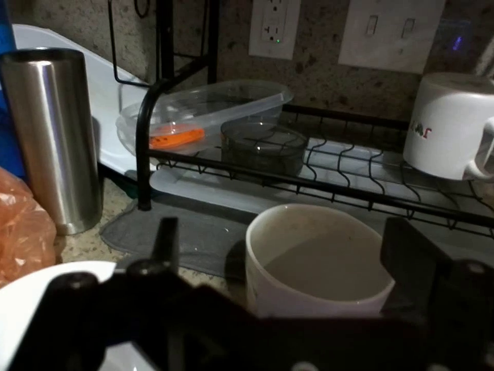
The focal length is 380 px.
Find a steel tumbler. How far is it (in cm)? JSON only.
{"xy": [41, 72], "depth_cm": 33.8}
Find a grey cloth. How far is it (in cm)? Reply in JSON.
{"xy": [213, 224], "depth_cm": 43.6}
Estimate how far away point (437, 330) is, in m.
0.082
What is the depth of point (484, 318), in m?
0.087
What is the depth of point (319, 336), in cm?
8.8
